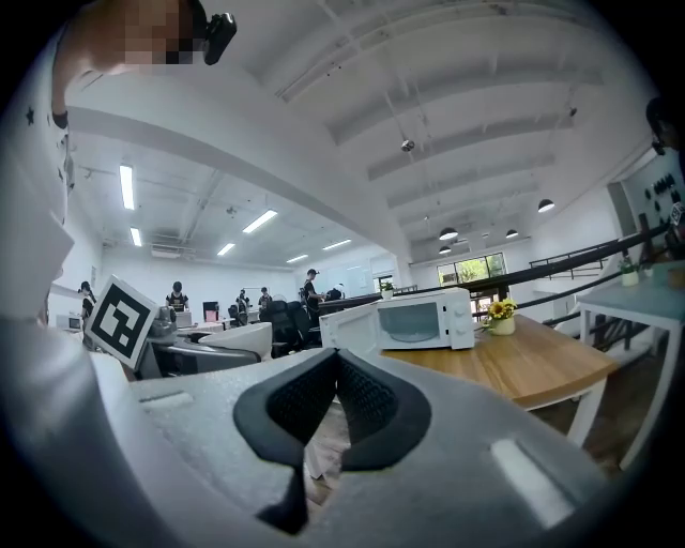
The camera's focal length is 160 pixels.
> In the actual world, the spot at x=347, y=124 is how far from the white microwave at pixel x=419, y=318?
Around 296 centimeters.
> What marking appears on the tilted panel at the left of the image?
The panel bears a black and white square fiducial marker pattern.
> Please report the distance between the lens and the spot at x=347, y=124.
Around 210 centimeters.
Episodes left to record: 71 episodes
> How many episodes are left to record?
There are 71 episodes left to record.
> checking depth order, the spot at x=200, y=182 or the spot at x=307, y=238 nearer the camera?
The spot at x=200, y=182.
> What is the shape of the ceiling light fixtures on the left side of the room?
Long and rectangular
> depth from camera for the white microwave at pixel x=419, y=318
Around 90 centimeters.
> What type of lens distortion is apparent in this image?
Wide-angle fisheye distortion
